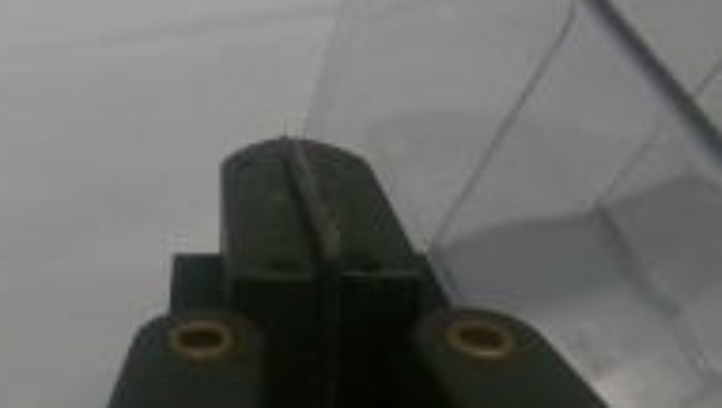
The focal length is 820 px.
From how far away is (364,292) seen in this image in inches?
3.25

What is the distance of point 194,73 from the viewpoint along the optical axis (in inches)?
7.53

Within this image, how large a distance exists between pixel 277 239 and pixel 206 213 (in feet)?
0.271

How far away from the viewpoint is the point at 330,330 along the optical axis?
8.3 cm

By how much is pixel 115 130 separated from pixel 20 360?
0.189 ft

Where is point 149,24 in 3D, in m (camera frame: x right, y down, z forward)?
(-0.052, -0.044, 0.197)

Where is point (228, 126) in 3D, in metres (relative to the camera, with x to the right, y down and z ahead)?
(-0.030, -0.018, 0.184)

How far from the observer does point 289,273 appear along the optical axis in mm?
83

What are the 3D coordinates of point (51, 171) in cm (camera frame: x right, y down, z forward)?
(-6.5, -0.7, 16.4)

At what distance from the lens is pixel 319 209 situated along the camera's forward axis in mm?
95

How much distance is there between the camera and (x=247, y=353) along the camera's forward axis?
0.233 ft

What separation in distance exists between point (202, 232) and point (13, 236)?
0.038 meters

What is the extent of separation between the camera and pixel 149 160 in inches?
6.79

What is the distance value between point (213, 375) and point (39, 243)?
0.329ft

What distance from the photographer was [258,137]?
18.5cm

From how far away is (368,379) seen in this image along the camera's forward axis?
0.084 meters
